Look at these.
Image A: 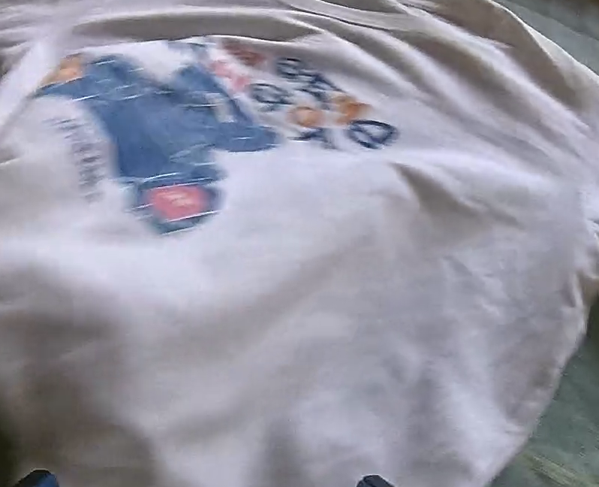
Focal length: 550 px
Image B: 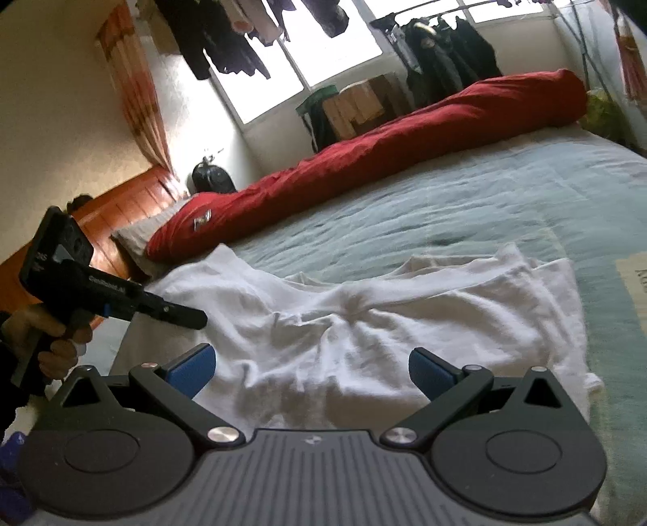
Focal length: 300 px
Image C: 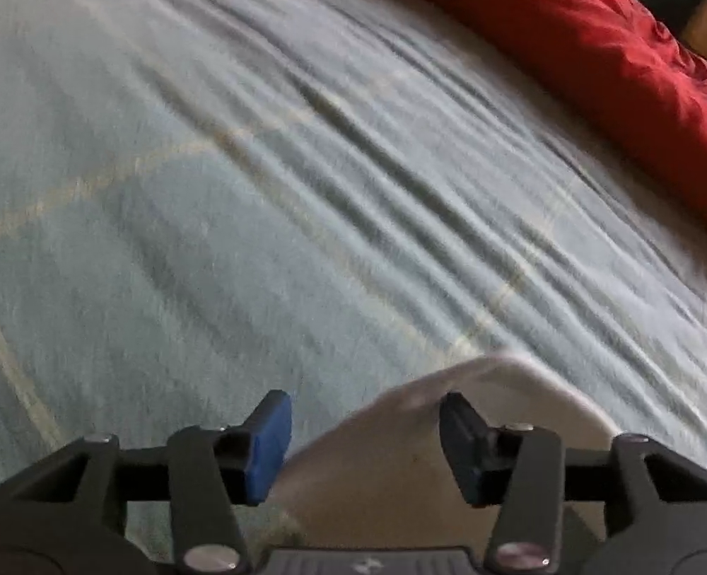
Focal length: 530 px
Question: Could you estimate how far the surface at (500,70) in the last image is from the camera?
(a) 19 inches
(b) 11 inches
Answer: a

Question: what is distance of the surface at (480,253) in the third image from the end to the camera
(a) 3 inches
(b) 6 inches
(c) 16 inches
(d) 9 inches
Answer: d

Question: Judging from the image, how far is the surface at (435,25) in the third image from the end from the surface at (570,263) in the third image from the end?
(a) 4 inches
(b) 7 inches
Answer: b

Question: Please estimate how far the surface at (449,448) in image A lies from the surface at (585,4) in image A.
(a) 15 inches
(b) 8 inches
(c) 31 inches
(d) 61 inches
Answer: a

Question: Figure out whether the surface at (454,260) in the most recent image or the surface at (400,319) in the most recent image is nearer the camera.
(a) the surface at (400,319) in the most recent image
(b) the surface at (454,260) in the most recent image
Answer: a

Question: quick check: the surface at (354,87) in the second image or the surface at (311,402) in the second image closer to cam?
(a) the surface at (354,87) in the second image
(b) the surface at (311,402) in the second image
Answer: b

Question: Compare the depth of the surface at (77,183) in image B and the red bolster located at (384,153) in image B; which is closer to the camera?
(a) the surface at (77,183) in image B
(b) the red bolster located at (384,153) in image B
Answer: b

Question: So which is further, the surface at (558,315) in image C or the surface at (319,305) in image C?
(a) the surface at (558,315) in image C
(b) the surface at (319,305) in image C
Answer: a

